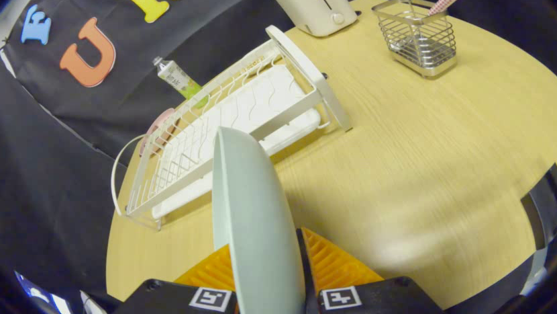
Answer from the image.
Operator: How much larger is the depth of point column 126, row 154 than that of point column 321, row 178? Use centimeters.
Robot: 69.7 centimetres
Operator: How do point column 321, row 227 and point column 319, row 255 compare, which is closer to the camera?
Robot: point column 319, row 255
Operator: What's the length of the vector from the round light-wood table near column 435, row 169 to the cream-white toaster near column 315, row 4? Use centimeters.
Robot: 44.1 centimetres
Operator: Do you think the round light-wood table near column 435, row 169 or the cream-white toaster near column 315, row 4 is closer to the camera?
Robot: the round light-wood table
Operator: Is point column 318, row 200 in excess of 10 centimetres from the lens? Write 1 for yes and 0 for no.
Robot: 1
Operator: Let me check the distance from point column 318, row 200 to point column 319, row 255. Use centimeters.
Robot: 12.0 centimetres
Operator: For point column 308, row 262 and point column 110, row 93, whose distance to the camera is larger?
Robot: point column 110, row 93
